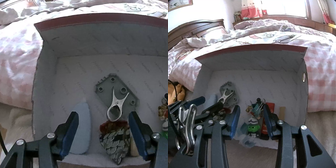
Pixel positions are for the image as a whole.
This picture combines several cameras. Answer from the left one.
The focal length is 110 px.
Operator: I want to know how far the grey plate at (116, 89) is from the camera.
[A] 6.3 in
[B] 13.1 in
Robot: [A]
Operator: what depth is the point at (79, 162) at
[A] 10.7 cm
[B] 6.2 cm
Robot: [A]
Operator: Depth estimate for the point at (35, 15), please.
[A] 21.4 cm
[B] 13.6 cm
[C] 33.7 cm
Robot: [C]
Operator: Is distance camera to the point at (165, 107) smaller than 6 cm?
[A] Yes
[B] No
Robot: [B]
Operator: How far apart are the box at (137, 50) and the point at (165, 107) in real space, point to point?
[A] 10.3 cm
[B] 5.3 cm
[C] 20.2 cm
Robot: [A]
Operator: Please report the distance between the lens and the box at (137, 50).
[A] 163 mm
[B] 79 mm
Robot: [A]
